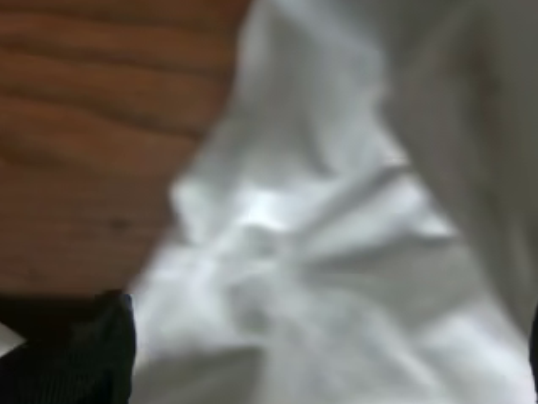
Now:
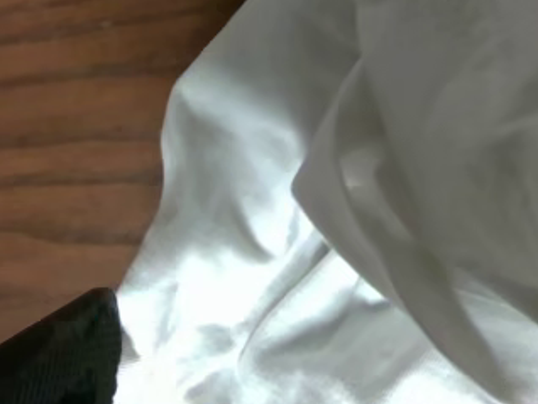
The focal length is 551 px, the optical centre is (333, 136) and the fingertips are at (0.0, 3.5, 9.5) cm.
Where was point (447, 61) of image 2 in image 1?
out of view
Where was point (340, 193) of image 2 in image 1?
[432, 121]
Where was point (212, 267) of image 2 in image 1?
[271, 175]
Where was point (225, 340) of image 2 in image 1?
[269, 247]
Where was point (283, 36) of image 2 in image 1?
out of view
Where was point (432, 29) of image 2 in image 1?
out of view
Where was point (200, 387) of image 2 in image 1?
[237, 287]
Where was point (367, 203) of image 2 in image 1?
[451, 136]
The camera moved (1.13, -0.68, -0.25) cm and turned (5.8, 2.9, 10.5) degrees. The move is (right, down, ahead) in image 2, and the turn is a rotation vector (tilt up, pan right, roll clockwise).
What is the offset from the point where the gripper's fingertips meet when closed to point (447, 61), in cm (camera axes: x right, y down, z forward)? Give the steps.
In image 1: out of view, so can't triangulate
Depth ≈ 9.8 cm
Right of the camera = (x - centre x) * depth / focal length = (447 - 333) * 9.8 / 551 = 2.0 cm
Down from the camera = (y - centre y) * depth / focal length = (61 - 136) * 9.8 / 551 = -1.3 cm
From the fingertips = (right, down, depth) - fingertips = (2.0, -1.3, 9.8) - (0.0, 3.5, 9.5) = (2.0, -4.8, 0.3) cm
Would the fingertips close on that exact spot? no
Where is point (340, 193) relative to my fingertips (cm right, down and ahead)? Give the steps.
In image 1: (432, 121)
Lens distortion: small
With the camera's turn undone = (432, 121) rotated by (-5.8, -2.9, -10.5) degrees = (404, 161)
Shift in x = 404 - 340 = 64 px
Pixels from centre = 404 - 333 = 71 px
Depth = (focal length * move right - pixels from centre * move ahead) / shift = (551 * 1.13 - 71 * (-0.25)) / 64 = (622.63 - (-17.75)) / 64 = 640.38 / 64 = 10.0 cm
Right of the camera = (x - centre x) * depth / focal length = (340 - 333) * 10.0 / 551 = 0.1 cm
Down from the camera = (y - centre y) * depth / focal length = (193 - 136) * 10.0 / 551 = 1.0 cm
From the fingertips = (right, down, depth) - fingertips = (0.1, 1.0, 10.0) - (0.0, 3.5, 9.5) = (0.1, -2.5, 0.5) cm
Would the fingertips close on that exact spot? no
